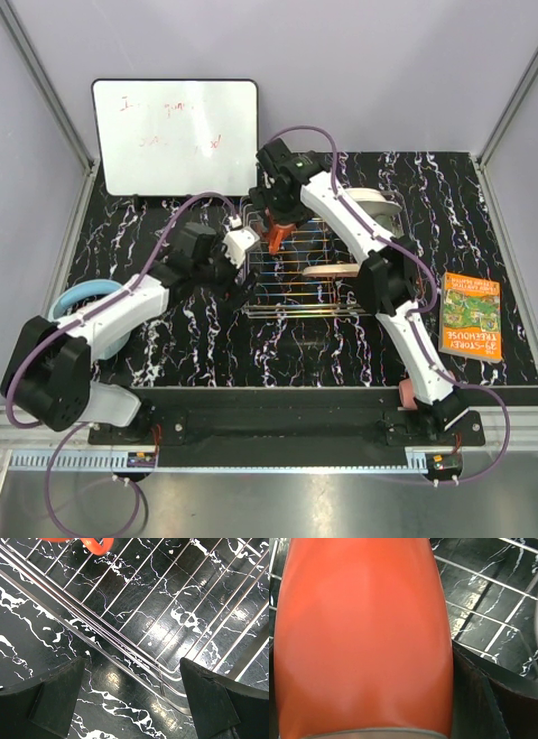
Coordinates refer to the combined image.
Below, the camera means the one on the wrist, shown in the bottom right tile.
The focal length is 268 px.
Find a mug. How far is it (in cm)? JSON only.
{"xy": [363, 621], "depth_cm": 9.0}
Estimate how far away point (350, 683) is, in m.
0.08
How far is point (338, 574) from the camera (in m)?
0.10
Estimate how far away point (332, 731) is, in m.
0.08
